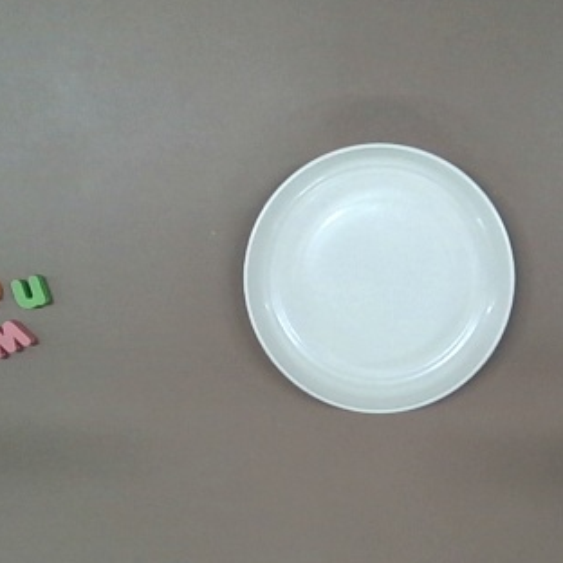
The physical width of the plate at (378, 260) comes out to 8 inches.
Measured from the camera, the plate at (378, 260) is 21 inches away.
